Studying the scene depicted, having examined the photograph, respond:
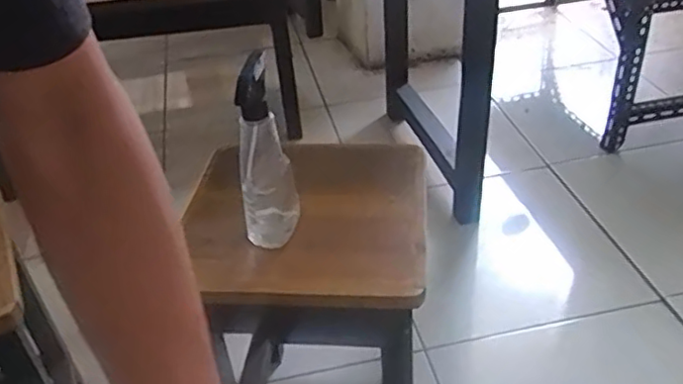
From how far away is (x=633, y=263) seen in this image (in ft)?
4.35

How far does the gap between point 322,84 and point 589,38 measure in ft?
2.98

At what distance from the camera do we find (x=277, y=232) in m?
0.78

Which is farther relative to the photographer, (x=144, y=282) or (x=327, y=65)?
(x=327, y=65)

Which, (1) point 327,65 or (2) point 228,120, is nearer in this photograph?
(2) point 228,120

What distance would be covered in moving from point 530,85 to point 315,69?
2.697 ft

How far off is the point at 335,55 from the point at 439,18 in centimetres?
42.6

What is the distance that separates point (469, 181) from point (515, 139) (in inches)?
13.77

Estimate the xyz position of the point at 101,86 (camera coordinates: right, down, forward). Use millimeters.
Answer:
(-122, -54, 326)

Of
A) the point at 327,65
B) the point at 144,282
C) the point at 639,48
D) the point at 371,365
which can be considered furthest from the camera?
the point at 327,65

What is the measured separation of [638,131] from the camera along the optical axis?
5.508 feet

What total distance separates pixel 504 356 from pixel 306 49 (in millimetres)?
1305

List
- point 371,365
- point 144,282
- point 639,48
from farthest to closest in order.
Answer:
point 639,48
point 371,365
point 144,282

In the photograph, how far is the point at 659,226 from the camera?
1.43m

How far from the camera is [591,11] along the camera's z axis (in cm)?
212.9

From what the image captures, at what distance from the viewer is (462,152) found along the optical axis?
4.656 ft

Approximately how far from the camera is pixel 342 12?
229.2 cm

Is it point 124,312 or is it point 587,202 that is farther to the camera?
point 587,202

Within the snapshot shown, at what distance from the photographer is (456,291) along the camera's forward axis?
51.98 inches

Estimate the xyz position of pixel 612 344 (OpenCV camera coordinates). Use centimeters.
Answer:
(53.1, 30.0, 125.6)

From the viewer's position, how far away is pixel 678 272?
1301 mm

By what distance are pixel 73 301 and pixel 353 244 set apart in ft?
1.54

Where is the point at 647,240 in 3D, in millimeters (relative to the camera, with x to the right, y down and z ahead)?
(653, 102, 1363)
